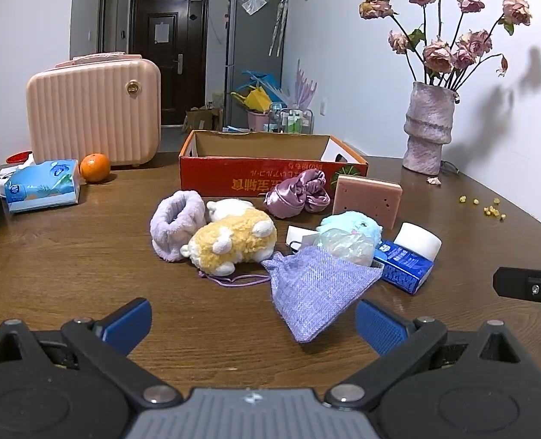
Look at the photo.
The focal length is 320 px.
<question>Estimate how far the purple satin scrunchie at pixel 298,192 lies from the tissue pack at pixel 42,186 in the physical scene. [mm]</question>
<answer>423 mm</answer>
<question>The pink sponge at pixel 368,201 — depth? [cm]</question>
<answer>47.3 cm</answer>
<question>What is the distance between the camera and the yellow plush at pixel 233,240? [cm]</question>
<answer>34.5 cm</answer>
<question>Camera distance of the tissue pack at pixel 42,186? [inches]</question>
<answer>17.1 in</answer>
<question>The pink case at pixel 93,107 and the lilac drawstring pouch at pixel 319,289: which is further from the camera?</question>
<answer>the pink case</answer>
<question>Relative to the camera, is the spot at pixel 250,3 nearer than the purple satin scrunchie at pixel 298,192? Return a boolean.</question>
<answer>false</answer>
